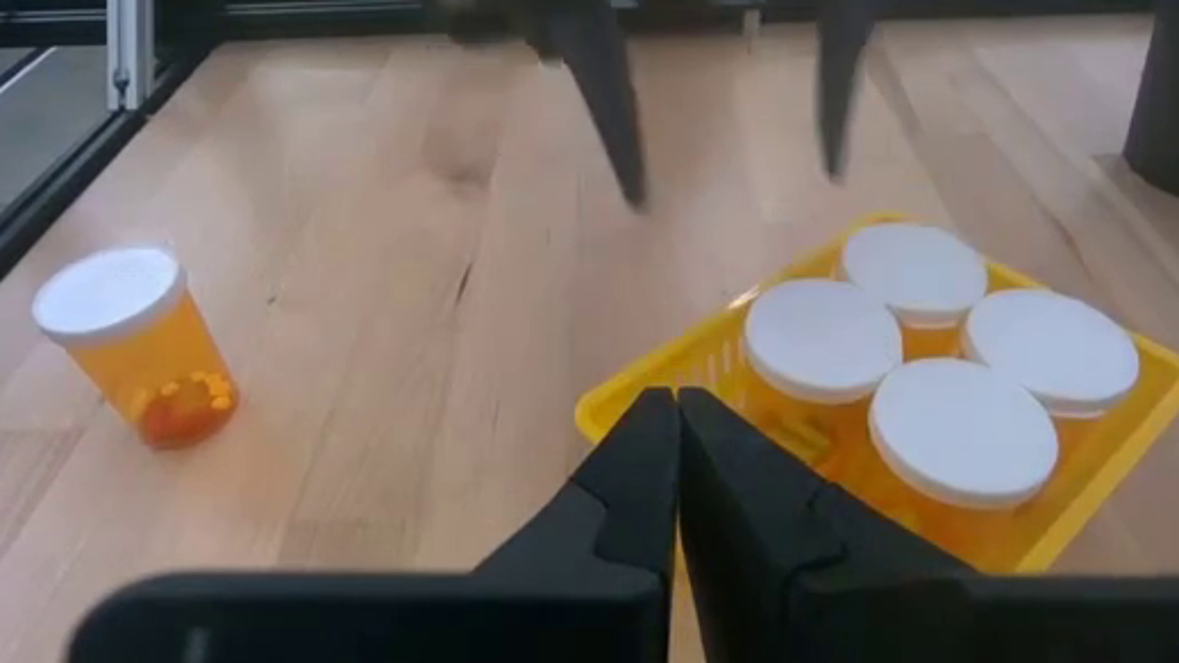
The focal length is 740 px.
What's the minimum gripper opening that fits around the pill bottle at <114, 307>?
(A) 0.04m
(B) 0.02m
A
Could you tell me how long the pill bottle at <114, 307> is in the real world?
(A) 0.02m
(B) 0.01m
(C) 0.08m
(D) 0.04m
C
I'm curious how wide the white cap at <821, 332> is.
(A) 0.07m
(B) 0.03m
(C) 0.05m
C
